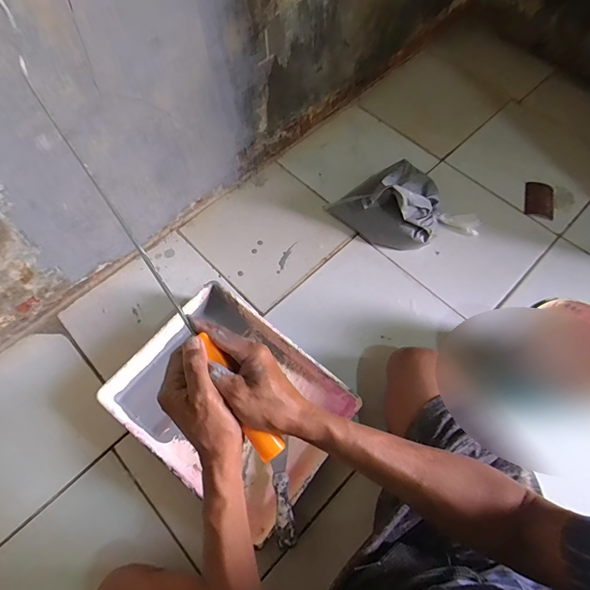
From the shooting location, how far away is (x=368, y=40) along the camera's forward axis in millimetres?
919

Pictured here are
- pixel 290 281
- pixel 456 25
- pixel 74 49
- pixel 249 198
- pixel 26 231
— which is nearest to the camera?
pixel 74 49

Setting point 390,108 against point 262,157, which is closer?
point 262,157

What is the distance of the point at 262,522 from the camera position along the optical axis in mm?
580

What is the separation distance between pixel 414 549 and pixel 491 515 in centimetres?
18.1

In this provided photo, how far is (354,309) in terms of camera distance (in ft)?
2.51

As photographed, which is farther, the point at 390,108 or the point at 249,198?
the point at 390,108

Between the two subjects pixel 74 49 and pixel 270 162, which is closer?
pixel 74 49

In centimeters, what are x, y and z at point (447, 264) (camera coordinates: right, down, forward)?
(34.1, -6.8, 82.5)

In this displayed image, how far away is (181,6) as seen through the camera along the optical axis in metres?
0.57

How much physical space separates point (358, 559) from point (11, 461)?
607mm

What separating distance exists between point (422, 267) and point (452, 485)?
0.57 meters

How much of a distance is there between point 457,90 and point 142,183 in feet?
3.30

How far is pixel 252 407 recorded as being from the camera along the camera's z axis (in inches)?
12.83

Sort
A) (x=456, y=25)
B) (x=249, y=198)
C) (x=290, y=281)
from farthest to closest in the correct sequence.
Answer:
1. (x=456, y=25)
2. (x=249, y=198)
3. (x=290, y=281)

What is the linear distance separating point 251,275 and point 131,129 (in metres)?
0.35

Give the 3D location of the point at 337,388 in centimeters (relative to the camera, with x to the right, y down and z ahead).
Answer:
(7.7, 16.8, 66.6)

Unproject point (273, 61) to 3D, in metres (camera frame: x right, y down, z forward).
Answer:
(-0.044, -0.473, 0.749)

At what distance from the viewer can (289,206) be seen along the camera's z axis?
89.7cm

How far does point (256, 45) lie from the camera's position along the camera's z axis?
697 mm

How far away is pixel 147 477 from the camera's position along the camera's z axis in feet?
2.09

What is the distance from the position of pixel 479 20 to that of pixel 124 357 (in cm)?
132.4

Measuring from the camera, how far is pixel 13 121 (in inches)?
20.08
